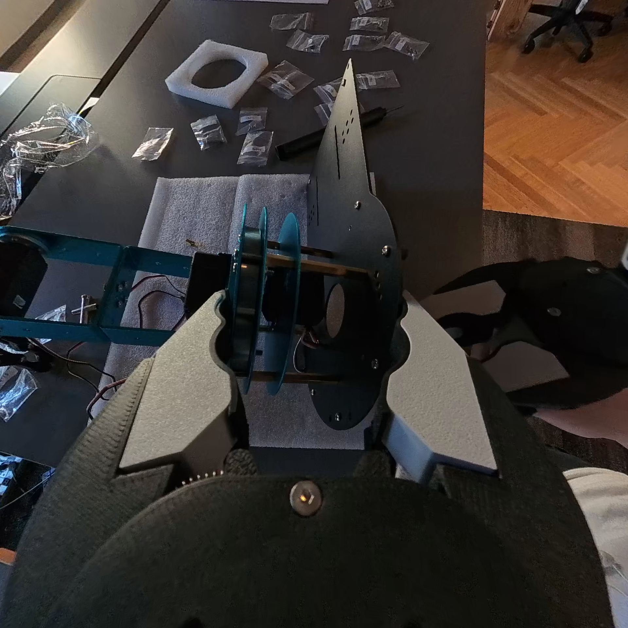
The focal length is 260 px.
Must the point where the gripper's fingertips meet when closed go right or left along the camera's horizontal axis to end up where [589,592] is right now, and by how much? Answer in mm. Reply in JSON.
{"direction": "right", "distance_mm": 45}

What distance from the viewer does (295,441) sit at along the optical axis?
0.231 m

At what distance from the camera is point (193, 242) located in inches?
12.11

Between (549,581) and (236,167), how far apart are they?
414 millimetres

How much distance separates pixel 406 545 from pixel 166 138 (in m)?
0.492

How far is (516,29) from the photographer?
2.005 metres

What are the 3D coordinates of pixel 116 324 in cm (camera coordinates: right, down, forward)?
(-11.8, 0.6, 15.8)

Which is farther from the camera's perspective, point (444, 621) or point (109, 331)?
point (109, 331)

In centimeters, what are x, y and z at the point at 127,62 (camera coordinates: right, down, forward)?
(-31.6, -42.7, 44.7)

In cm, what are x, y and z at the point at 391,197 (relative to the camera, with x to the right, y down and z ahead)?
(9.4, -14.1, 32.0)

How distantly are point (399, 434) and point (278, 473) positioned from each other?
19.7cm

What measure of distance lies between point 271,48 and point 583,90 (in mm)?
2674

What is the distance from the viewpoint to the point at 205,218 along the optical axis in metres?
0.322

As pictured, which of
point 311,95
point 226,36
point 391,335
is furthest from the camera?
point 226,36

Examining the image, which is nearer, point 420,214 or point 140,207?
point 420,214

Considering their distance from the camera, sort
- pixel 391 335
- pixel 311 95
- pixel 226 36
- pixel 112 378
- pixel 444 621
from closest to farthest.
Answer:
pixel 444 621, pixel 391 335, pixel 112 378, pixel 311 95, pixel 226 36

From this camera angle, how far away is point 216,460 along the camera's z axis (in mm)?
69

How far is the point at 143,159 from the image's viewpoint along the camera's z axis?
0.364 m

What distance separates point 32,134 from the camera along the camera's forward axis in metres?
0.387

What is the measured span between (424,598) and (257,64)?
0.571 metres

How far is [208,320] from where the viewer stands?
0.350 ft

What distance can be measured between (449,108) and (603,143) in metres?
2.265

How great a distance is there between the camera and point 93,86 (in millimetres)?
429

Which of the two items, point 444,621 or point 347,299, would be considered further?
point 347,299

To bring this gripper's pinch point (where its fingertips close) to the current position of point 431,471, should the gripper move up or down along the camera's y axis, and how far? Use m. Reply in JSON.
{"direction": "down", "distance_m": 0.051}

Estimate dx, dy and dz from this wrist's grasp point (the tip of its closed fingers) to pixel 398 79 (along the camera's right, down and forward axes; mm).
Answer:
(126, -334, 239)

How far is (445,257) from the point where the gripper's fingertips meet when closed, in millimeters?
203
